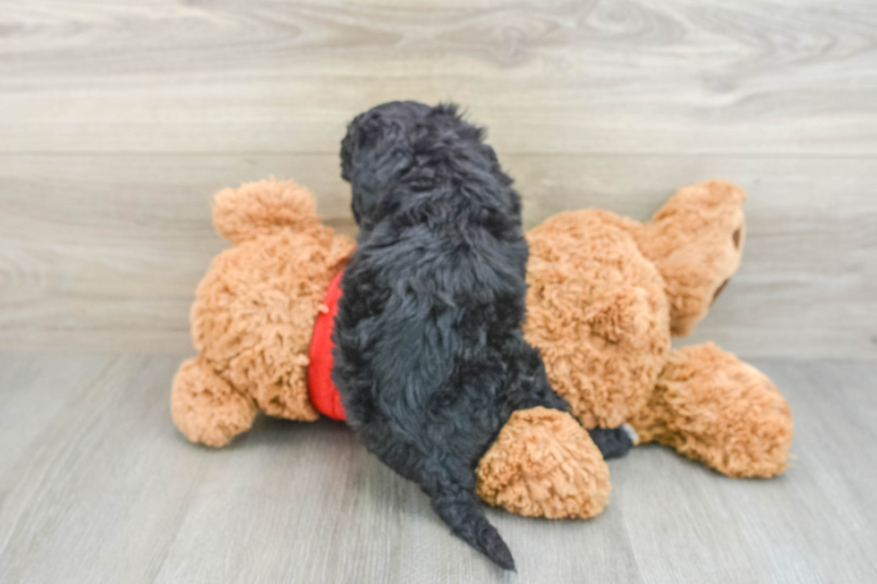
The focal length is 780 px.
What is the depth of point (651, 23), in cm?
56.9
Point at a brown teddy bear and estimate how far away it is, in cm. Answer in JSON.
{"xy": [569, 326], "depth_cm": 51.6}
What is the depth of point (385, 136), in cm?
48.6
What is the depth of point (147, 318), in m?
0.68
